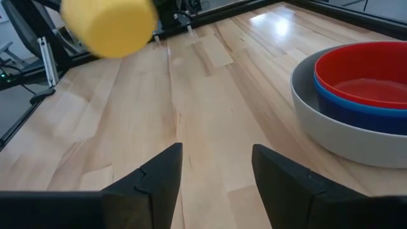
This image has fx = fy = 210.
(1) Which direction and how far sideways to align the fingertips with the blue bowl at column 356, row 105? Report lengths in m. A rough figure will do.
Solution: right: 0.12 m
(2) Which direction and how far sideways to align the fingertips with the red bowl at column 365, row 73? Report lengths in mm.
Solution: right: 177 mm
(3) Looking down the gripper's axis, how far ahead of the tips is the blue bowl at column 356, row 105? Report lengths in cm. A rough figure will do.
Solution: 6 cm
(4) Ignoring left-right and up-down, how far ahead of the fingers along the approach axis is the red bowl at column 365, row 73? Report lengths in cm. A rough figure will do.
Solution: 14 cm
